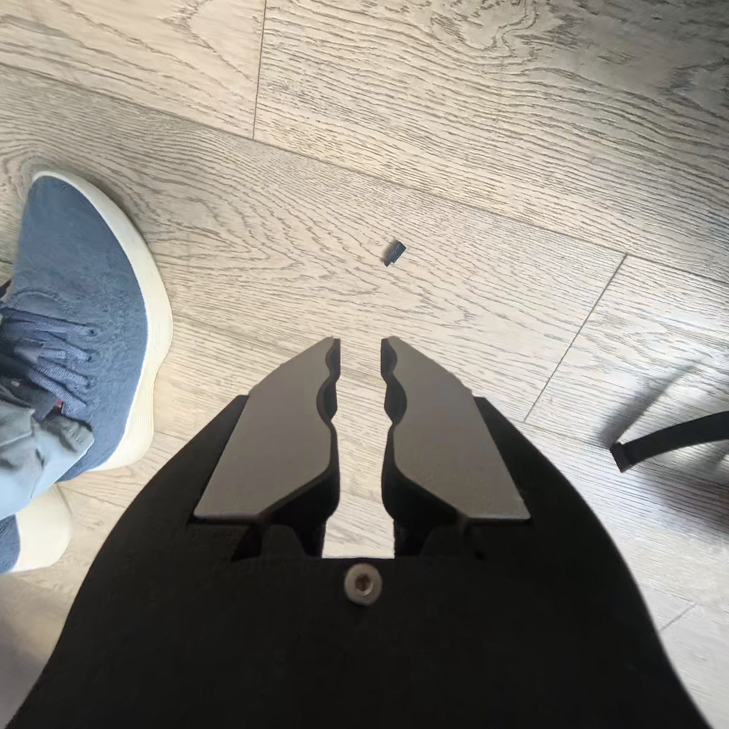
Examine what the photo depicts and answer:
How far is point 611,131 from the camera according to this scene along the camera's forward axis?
21.7cm

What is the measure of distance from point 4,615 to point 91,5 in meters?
1.100

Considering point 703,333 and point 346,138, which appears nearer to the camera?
point 346,138

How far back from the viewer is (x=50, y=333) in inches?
11.06

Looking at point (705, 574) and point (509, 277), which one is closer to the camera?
point (509, 277)

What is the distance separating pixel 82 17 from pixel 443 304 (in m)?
0.343

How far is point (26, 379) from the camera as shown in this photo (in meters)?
0.281

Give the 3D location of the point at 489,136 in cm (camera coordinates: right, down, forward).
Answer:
(8.9, -16.3, 22.7)

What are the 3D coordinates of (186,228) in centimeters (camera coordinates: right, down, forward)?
(-16.1, -12.2, 28.3)

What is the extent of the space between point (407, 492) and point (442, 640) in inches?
1.08

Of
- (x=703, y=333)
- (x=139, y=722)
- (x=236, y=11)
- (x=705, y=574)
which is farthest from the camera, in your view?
(x=705, y=574)

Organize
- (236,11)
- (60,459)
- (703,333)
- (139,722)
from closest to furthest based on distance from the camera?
1. (139,722)
2. (236,11)
3. (703,333)
4. (60,459)

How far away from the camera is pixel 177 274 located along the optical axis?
0.992ft

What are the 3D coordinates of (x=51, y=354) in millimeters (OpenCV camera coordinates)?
(-282, -9, 281)

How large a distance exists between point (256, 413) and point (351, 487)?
32.5 cm

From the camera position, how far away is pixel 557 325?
274 millimetres

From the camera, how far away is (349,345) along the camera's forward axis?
1.011 feet

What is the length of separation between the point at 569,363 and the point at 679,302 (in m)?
0.088

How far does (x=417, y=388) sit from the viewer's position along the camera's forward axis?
98mm

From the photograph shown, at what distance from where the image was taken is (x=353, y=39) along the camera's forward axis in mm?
215

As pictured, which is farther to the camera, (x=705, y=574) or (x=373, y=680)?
(x=705, y=574)

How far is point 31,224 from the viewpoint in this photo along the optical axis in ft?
0.893

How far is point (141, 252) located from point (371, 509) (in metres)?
0.368
